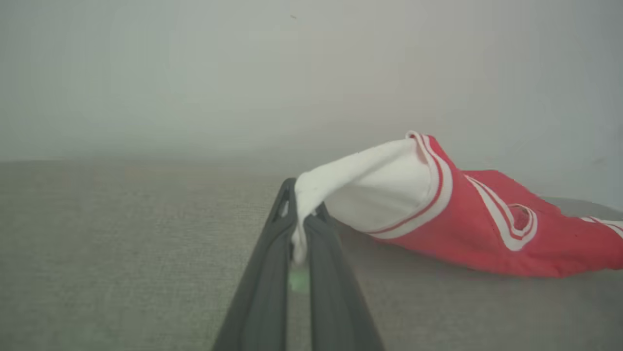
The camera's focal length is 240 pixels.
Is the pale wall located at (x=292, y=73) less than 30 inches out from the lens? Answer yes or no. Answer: yes
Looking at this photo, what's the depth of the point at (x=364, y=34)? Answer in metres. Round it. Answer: Depth: 0.34 metres.
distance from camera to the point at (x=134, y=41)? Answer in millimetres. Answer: It's roughly 326 millimetres from the lens.
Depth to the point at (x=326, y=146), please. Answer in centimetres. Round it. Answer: That's 45 centimetres.
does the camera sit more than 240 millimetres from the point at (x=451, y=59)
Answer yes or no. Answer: yes
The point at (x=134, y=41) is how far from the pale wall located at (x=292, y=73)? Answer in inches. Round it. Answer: Roughly 9 inches in a straight line.
